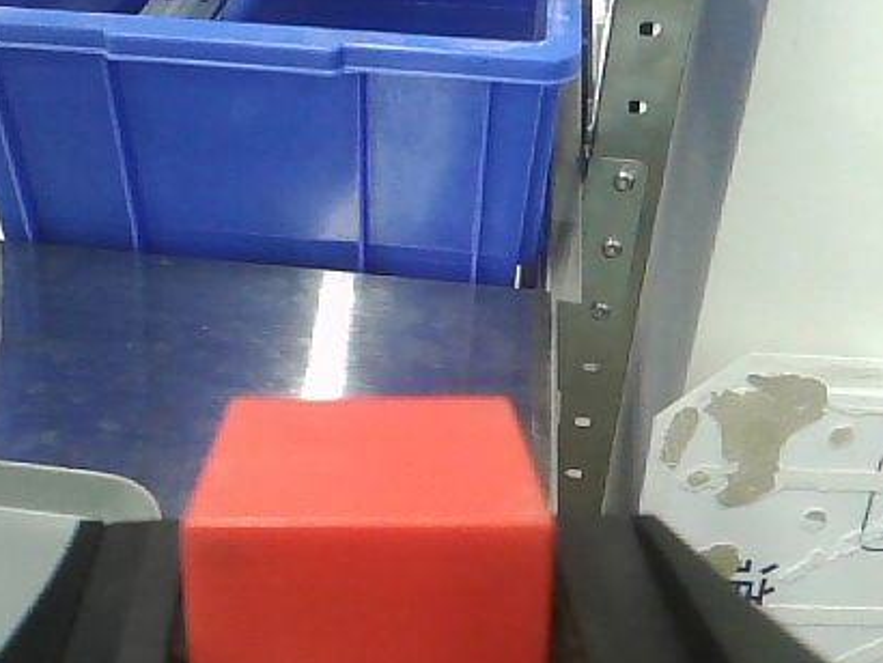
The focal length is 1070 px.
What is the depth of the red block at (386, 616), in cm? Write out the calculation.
True size ≈ 3.3 cm
Opposite edges: (186, 616), (550, 616)
Size in pixels = 550 − 186 = 364 px
Depth = focal length × true size / size in pixels = 1070 × 3.3 / 364 = 9.7 cm
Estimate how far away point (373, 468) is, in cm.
10.2
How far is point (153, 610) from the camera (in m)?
0.098
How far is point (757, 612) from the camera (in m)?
0.093
